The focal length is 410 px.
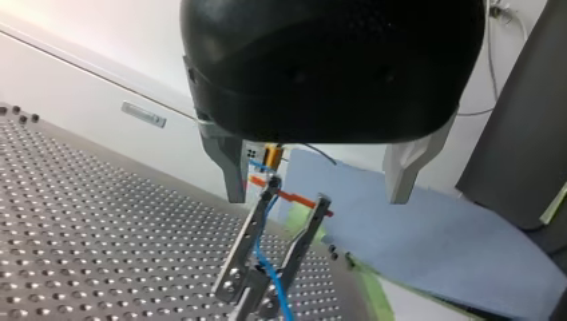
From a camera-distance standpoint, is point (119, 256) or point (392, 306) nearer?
point (119, 256)

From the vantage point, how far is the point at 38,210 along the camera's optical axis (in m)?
0.385

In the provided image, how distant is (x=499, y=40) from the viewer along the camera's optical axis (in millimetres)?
1269

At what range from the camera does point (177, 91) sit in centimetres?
122.7

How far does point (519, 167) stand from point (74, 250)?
114.7 centimetres

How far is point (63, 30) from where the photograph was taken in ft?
3.917

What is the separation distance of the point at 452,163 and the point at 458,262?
600 mm

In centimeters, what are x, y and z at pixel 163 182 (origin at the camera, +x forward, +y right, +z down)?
(60.3, -18.4, 1.4)

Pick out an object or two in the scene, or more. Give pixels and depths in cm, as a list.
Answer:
- clip (242, 253): 18.2 cm

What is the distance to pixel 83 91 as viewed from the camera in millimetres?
1066

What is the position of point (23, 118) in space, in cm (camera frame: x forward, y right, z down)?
(59.5, -38.6, -8.0)

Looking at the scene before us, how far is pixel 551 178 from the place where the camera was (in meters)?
1.039

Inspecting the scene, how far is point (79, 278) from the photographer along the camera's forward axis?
1.047 ft

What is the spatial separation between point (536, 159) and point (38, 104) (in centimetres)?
133.0

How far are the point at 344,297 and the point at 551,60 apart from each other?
3.400ft

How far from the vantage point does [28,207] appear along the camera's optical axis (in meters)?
0.381

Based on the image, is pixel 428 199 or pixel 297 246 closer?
pixel 297 246

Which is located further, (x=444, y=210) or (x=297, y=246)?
(x=444, y=210)
